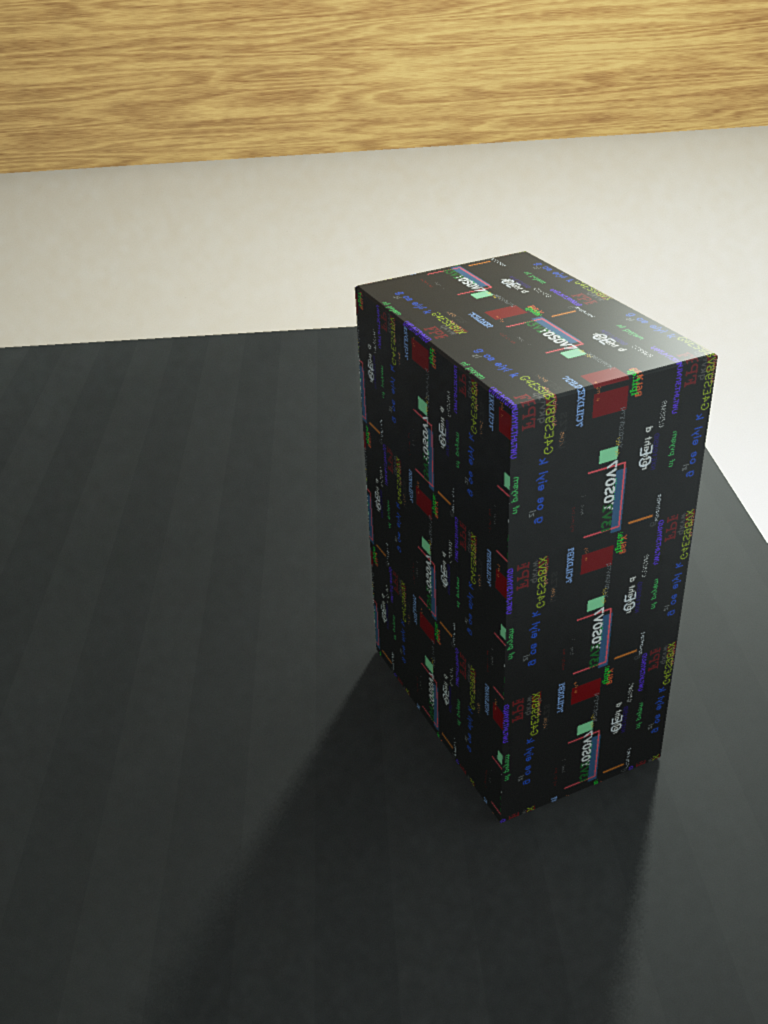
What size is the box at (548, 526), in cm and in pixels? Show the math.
True size ≈ 18.9 cm
Edge pixels: (532, 255), (564, 796)
Apparent size = √((564 − 532)² + (796 − 255)²) = 542 px
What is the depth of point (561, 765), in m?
0.35
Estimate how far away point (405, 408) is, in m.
0.34
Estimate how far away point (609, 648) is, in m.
0.33
